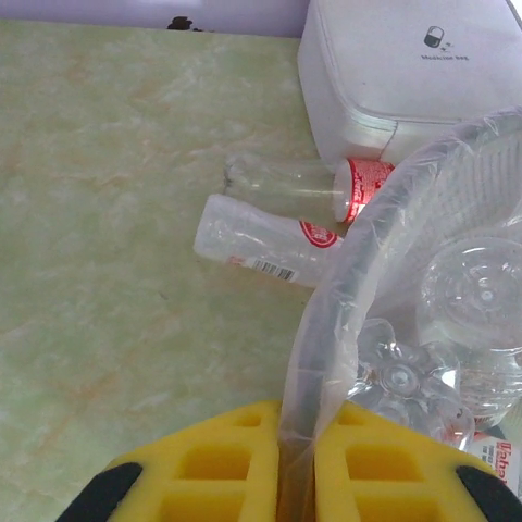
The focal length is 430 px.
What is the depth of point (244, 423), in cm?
7.9
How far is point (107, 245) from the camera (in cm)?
38.6
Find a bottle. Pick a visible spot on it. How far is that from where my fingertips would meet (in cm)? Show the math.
Where the fingertips would meet: pixel (296, 394), depth: about 9.5 cm
Bottle: pixel (287, 249), depth: about 35.5 cm
Ahead = object depth - fingertip depth = 35.5 - 9.5 = 26.0 cm
Right of the fingertips: about -0.4 cm
Down from the fingertips: about -3.9 cm
Straight-line distance = sqrt(ahead^2 + right^2 + down^2) = sqrt(26.0^2 + (-0.4)^2 + (-3.9)^2) = 26.3 cm
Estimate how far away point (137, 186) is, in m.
0.417
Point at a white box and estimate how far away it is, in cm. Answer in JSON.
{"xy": [394, 71], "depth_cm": 42.1}
